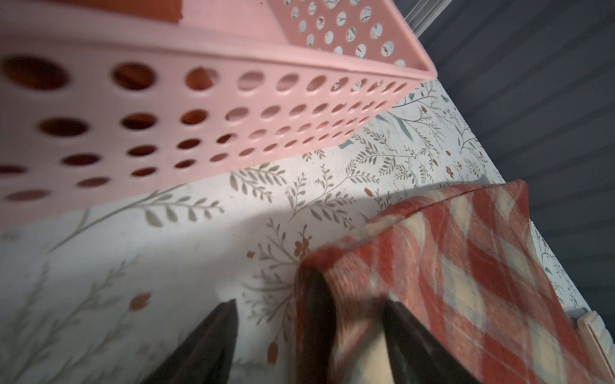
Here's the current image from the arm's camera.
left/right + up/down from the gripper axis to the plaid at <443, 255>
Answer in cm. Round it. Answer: right 12; down 4
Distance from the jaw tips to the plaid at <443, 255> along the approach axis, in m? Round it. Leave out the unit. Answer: 0.08
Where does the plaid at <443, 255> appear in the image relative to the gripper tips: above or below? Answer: above
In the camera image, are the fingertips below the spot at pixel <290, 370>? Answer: no
